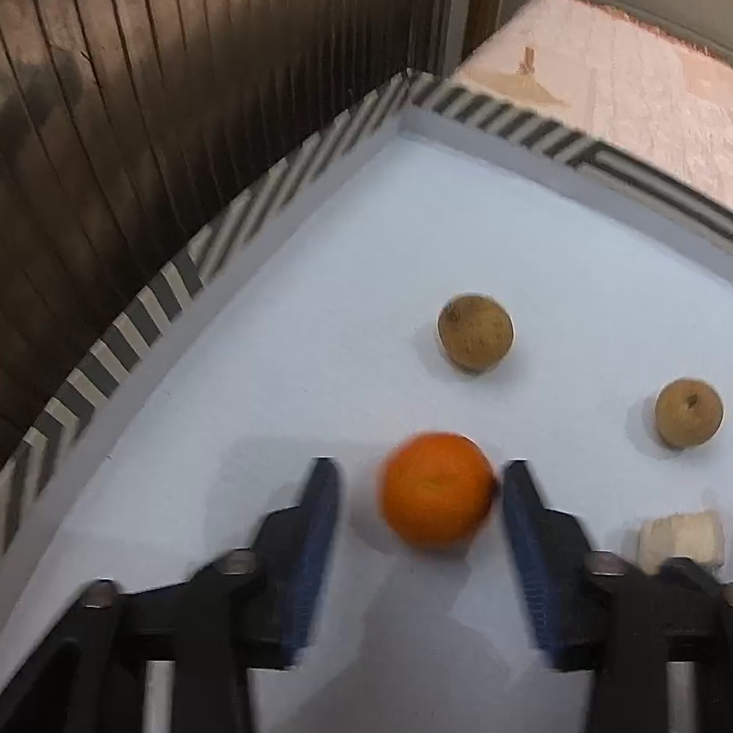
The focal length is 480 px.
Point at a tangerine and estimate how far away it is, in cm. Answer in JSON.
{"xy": [439, 482], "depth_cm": 11.5}
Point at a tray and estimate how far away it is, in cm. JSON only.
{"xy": [422, 731], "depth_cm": 10.4}
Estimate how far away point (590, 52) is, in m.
0.342
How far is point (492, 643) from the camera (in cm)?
11.9
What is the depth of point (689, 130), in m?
0.288
